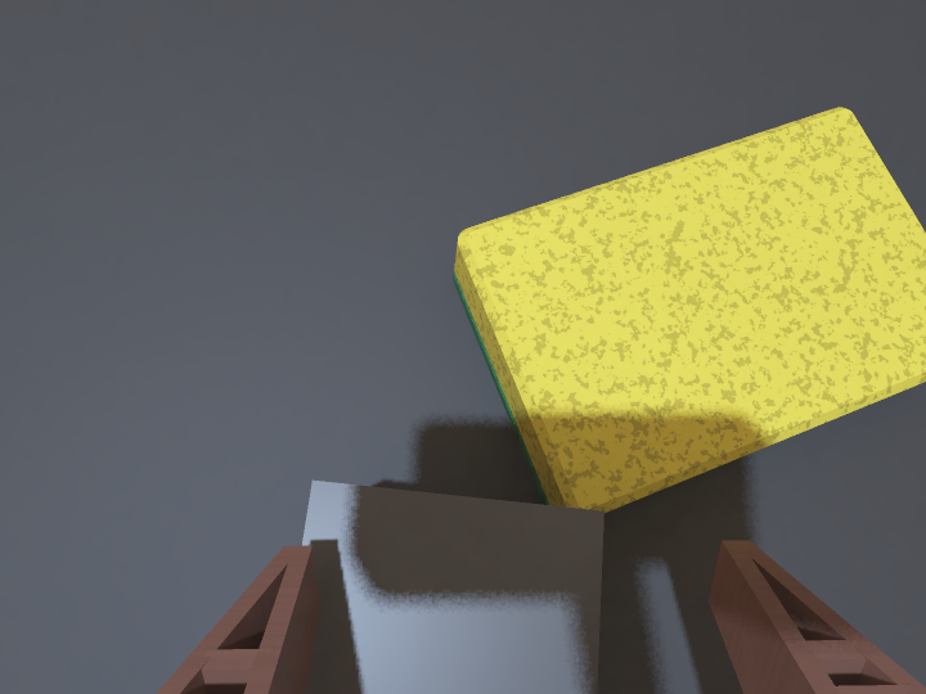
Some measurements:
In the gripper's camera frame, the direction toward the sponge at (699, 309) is up.
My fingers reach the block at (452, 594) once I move 1.0 centimetres left, 0.8 centimetres down and 0.4 centimetres forward.
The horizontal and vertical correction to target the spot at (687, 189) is 4.7 centimetres right and 3.9 centimetres up.
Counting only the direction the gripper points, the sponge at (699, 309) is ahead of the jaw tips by 6.2 centimetres.
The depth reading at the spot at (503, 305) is 15.0 centimetres.
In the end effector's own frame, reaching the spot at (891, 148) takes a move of 12.0 centimetres right, 4.0 centimetres up and 12.4 centimetres forward.
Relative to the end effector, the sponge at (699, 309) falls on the right.
